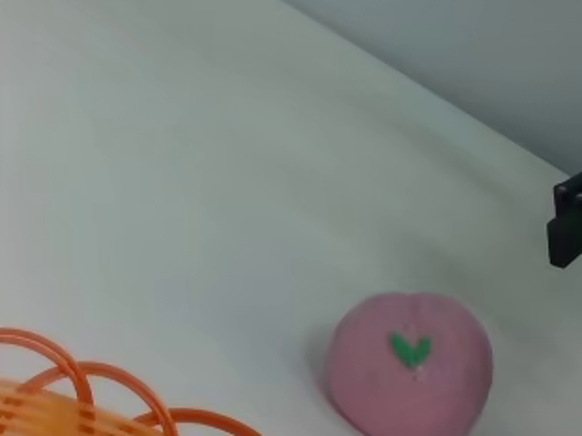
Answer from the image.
Of the spot at pixel 543,23 and the spot at pixel 223,87, which one is farther from the camera? Return JSON. -> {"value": "spot at pixel 543,23"}
Any idea how far the spot at pixel 298,4 is from the spot at pixel 77,304, in cm? Return JSON. -> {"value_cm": 55.2}
Check whether the distance from the camera to the spot at pixel 21,227 exceeds 76cm. Return JSON. -> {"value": false}
How far away does the spot at pixel 436,403 sit from the point where this was shot, in cm? Return JSON. -> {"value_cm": 43.0}
Which is nearer in depth, the spot at pixel 77,304 or the spot at pixel 204,15? Return JSON. -> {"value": "spot at pixel 77,304"}
